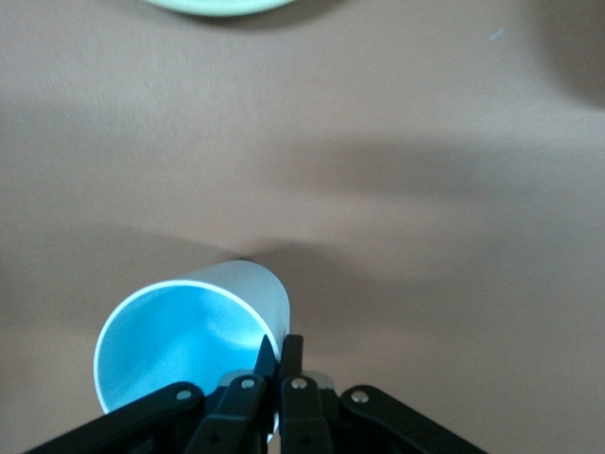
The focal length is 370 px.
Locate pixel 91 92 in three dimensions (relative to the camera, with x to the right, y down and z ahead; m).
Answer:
(-0.121, -0.078, 0.205)

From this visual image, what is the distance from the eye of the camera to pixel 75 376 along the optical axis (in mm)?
257

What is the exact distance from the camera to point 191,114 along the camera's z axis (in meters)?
0.208

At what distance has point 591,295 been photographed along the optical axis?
23.7 cm

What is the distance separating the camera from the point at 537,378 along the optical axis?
0.255 m

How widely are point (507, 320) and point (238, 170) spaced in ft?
0.656

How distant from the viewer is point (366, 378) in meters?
0.256

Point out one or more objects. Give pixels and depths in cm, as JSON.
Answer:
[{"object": "blue cup", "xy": [190, 351], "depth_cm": 21.1}]

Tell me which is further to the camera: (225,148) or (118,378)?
(225,148)

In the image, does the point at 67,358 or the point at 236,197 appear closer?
the point at 236,197

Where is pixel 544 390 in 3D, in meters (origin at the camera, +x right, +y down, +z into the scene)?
(0.169, 0.113, 0.258)

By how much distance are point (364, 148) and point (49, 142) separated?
0.603 feet

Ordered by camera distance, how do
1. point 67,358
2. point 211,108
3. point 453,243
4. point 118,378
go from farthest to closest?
point 67,358 → point 453,243 → point 211,108 → point 118,378

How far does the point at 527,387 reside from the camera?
0.844 ft

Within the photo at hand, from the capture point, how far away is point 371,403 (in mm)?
107

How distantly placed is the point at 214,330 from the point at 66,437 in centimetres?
14.4

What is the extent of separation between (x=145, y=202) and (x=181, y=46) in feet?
0.300

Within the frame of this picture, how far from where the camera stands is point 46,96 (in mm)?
205
